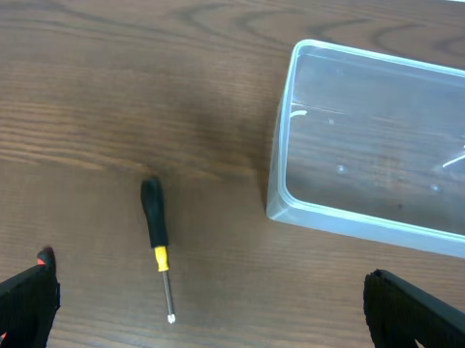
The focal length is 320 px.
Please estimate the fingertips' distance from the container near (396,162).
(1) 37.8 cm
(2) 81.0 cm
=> (1) 37.8 cm
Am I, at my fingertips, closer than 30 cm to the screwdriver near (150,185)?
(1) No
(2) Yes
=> (2) Yes
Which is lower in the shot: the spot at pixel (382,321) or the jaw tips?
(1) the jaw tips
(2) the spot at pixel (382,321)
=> (2) the spot at pixel (382,321)
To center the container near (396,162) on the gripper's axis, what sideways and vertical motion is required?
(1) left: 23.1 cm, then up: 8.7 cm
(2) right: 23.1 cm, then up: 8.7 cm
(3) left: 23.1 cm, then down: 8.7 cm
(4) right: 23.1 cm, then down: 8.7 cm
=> (4) right: 23.1 cm, then down: 8.7 cm
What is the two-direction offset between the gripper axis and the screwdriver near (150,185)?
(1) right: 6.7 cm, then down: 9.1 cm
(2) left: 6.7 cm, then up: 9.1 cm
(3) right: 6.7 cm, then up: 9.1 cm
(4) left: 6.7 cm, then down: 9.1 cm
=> (4) left: 6.7 cm, then down: 9.1 cm
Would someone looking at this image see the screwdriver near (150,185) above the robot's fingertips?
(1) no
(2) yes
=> (2) yes
